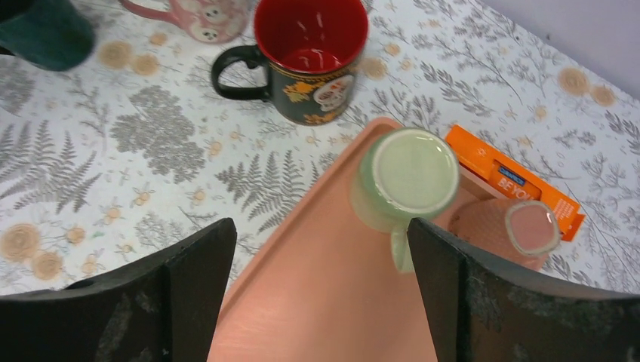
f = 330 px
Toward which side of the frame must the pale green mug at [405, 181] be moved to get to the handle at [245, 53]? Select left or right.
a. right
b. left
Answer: b.
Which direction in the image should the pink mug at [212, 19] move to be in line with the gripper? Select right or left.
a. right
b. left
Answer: a.
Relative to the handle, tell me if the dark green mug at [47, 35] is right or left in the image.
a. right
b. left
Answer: b.
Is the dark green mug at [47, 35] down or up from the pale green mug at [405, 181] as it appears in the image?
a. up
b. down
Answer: a.
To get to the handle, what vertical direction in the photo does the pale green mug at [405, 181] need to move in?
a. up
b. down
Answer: a.
